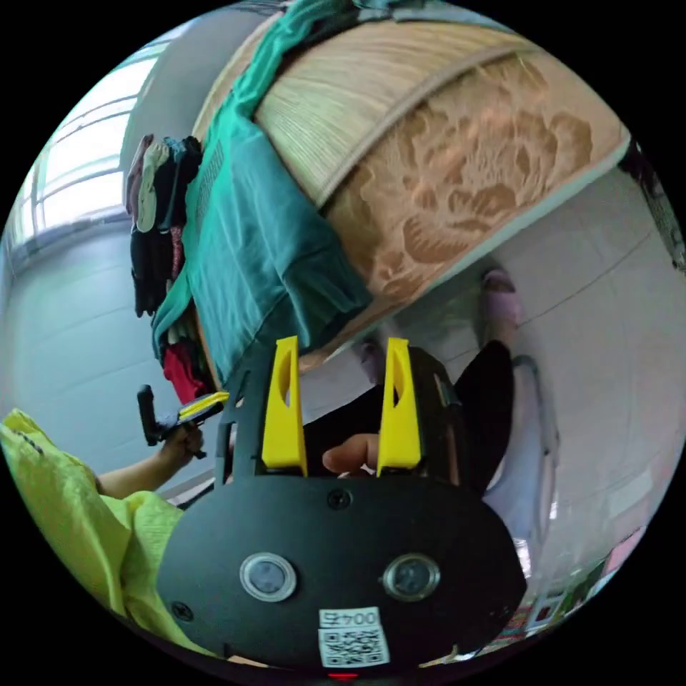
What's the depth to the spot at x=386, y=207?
12.6 centimeters
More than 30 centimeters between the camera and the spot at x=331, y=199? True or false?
false
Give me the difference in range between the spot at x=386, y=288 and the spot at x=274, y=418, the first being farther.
13.2 centimeters
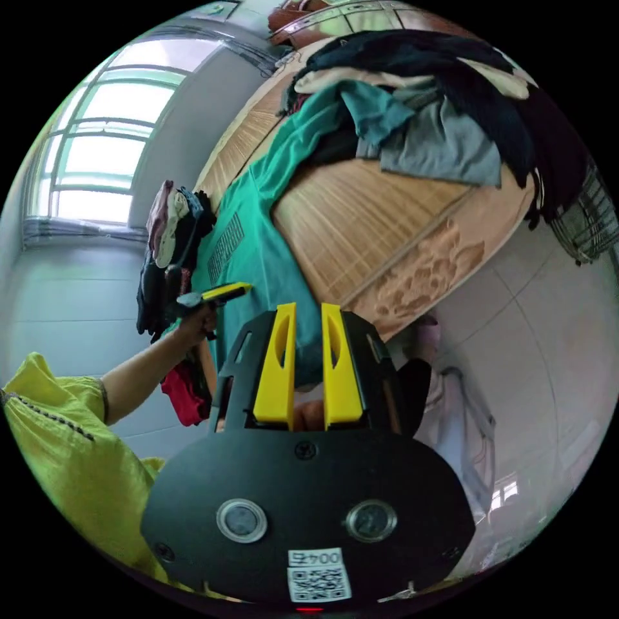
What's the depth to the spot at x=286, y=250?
35.8 centimeters
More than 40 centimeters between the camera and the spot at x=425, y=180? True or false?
false
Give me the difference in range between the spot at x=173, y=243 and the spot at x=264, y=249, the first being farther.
18.7 centimeters
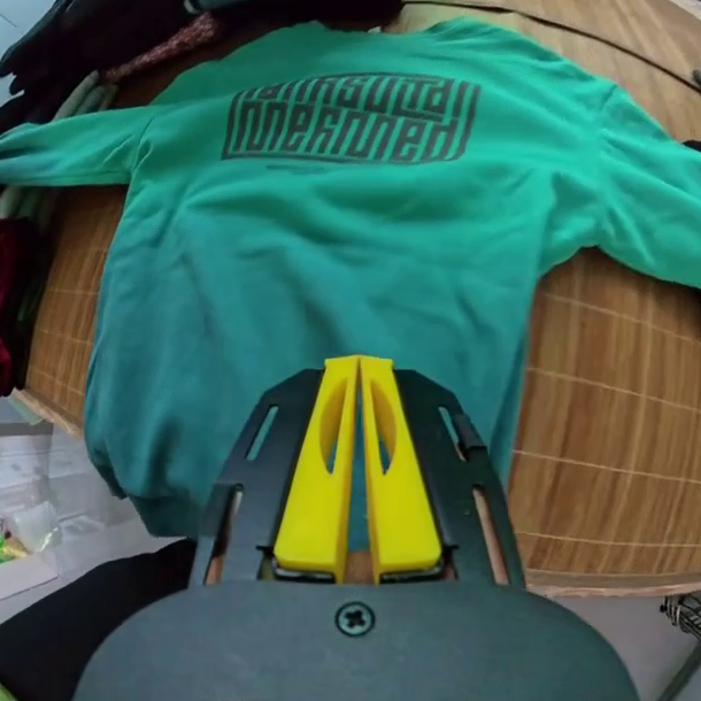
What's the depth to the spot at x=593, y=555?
18.7 centimeters
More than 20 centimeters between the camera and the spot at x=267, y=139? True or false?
true
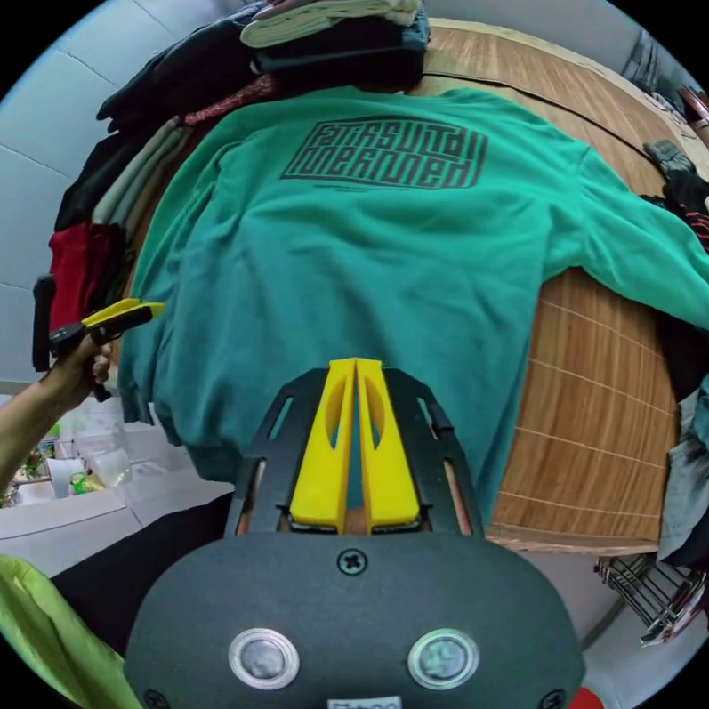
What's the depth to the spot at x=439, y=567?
3.9 centimeters
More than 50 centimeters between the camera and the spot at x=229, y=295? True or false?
false
